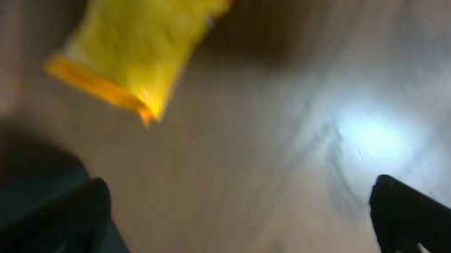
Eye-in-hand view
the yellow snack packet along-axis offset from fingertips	56 millimeters
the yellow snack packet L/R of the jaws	left
